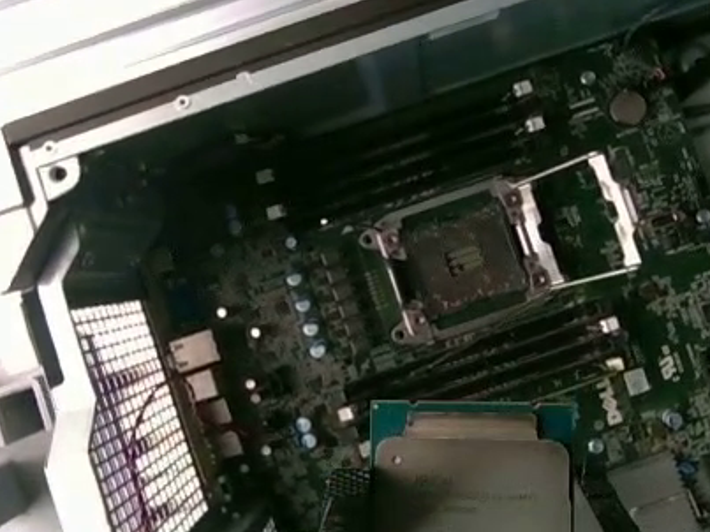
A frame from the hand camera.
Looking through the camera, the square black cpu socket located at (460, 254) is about 38.5 centimetres away.
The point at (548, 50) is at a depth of 36.7 centimetres.
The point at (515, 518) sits 15.0 centimetres from the camera.
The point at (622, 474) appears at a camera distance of 37.4 centimetres.
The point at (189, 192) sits 40.2 centimetres from the camera.
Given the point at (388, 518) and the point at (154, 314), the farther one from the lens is the point at (154, 314).
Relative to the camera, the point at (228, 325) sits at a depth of 40.0 centimetres.
